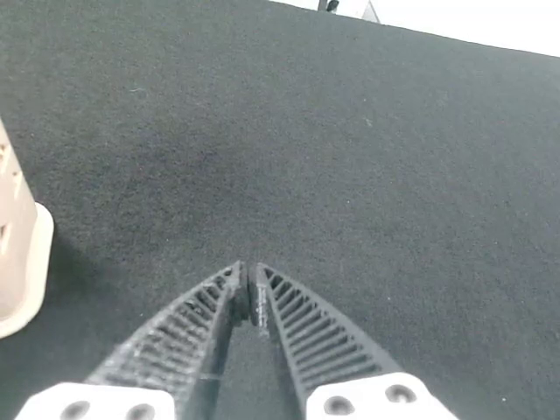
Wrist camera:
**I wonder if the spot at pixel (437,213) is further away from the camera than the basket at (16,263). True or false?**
true

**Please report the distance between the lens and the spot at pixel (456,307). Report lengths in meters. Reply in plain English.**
The spot at pixel (456,307) has a depth from the camera of 0.207m.

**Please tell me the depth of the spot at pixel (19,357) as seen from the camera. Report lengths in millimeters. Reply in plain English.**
Relative to the camera, the spot at pixel (19,357) sits at a depth of 162mm.

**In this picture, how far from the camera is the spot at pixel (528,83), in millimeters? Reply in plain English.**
In camera coordinates, the spot at pixel (528,83) has a depth of 340mm.

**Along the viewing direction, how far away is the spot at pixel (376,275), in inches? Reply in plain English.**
In this image, the depth of the spot at pixel (376,275) is roughly 8.3in.

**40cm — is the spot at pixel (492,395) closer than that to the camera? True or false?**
true

